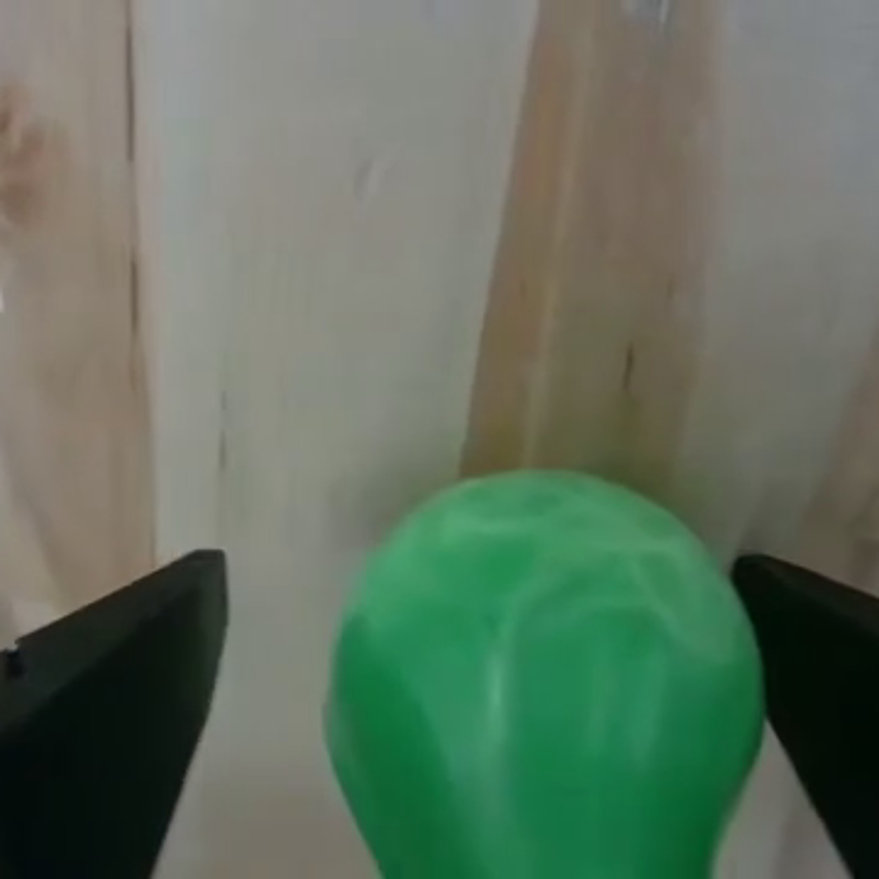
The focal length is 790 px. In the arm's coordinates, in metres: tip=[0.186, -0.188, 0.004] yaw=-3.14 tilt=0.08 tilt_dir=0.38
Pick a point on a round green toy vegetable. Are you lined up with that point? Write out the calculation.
Round green toy vegetable: at (548, 684)
Going straight down, the gripper lands at: (486, 586)
Error right in the image ≈ 0.007 m
Error up in the image ≈ 0.003 m
Image right, in the arm's axes = (cos(yaw), sin(yaw)) = (cos(-3.14), sin(-3.14)) = (-1.000, -0.002)
Image up, in the arm's axes = (-sin(yaw), cos(yaw)) = (0.002, -1.000)
Move = error right × image right + error up × image up = 0.007 × (-1.000, -0.002) + 0.003 × (0.002, -1.000) = (-0.007, -0.003) m
Target = tip + move = (0.186, -0.188) + (-0.007, -0.003) = (0.179, -0.191) m
Distance to move = √((-0.007)² + (-0.003)²) = 0.008 m
Lined up (within 0.02 m)? 0.008 < 0.02, so yes
